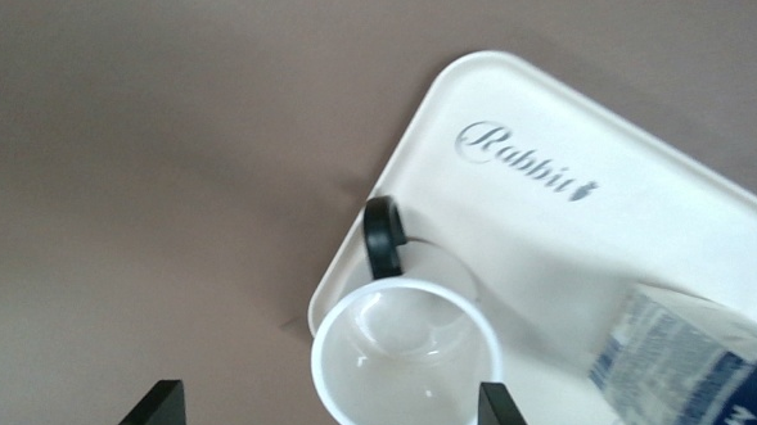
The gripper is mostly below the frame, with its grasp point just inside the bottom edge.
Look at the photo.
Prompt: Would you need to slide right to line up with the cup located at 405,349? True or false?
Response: True.

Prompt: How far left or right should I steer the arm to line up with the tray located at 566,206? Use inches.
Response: Right 5.3 in.

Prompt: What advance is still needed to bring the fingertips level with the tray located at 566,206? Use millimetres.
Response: 148 mm.

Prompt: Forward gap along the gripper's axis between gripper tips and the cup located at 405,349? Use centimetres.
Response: 17.3 cm.

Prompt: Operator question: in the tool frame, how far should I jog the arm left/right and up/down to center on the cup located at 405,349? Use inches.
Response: Right 1.5 in / down 1.6 in.

